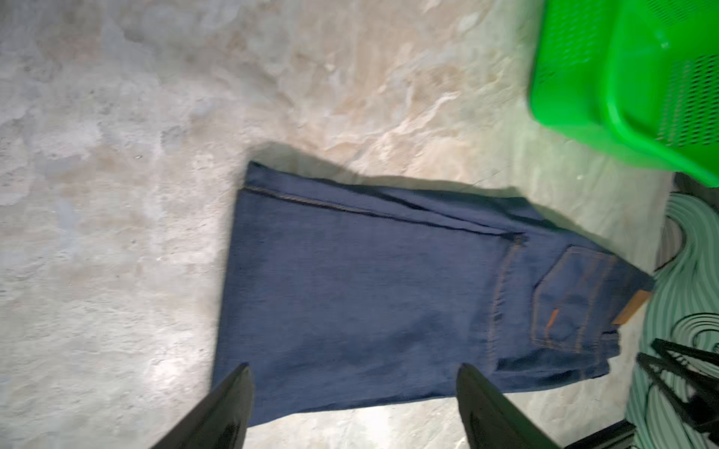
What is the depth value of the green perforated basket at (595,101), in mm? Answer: 247 mm
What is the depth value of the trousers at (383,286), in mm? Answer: 261 mm
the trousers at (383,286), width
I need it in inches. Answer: 8.9 in
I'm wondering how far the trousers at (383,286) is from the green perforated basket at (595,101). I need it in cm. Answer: 27.0 cm
